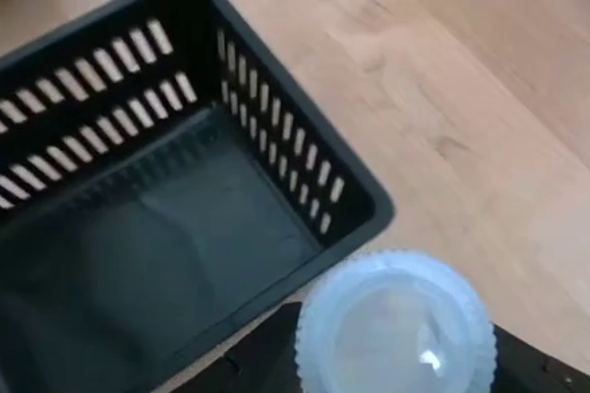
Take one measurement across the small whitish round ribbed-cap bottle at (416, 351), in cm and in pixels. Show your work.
True size ≈ 3.4 cm
Edges: (296, 351), (496, 351)
Apparent size = 496 - 296 = 200 px
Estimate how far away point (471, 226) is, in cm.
17.3
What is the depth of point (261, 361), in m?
0.072
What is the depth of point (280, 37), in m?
0.200
